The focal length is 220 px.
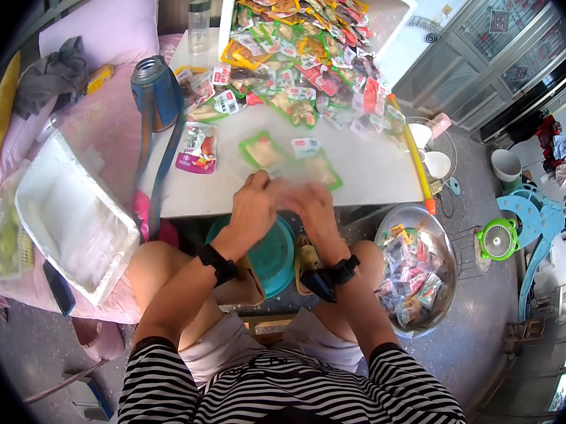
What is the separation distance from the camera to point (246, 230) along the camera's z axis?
326 millimetres

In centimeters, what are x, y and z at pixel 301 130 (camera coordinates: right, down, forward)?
(4.4, -20.6, 51.6)

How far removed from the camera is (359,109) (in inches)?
21.93

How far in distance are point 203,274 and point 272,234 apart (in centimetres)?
48.3

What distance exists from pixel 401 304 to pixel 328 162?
84.0 centimetres

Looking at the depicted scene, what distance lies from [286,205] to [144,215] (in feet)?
0.940

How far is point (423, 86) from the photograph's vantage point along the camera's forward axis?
1114 mm

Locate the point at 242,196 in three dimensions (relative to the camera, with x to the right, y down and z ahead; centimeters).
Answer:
(-6.4, -2.4, 33.7)

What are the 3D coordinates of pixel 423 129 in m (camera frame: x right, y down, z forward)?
(0.725, -0.436, 0.894)

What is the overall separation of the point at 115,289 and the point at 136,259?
0.467 ft

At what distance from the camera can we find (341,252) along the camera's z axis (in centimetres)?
35.3

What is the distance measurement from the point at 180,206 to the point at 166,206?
0.028 metres

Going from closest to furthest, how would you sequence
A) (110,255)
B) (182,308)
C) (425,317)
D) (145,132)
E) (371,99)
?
(182,308)
(110,255)
(145,132)
(371,99)
(425,317)

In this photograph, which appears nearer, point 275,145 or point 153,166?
point 153,166

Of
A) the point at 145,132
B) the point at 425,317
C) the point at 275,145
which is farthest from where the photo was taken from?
the point at 425,317

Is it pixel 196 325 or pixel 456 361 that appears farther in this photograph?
pixel 456 361

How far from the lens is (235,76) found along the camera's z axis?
44.2 centimetres

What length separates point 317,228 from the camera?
0.358m

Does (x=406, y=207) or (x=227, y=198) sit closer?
(x=227, y=198)

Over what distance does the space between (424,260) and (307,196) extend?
0.981 m

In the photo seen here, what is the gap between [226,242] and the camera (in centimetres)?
33.0

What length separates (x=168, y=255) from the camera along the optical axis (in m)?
0.338

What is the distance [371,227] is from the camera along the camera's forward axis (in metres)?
1.007
